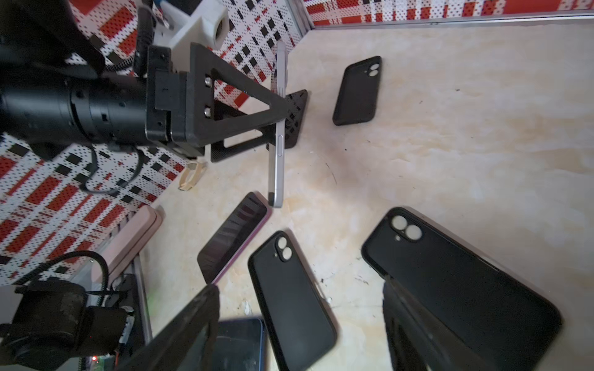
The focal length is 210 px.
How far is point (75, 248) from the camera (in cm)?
53.9
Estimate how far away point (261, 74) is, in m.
0.662
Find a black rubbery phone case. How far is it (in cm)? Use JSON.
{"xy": [302, 331], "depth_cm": 23.8}
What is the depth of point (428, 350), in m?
0.063
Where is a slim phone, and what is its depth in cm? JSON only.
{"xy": [217, 255], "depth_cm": 34.8}
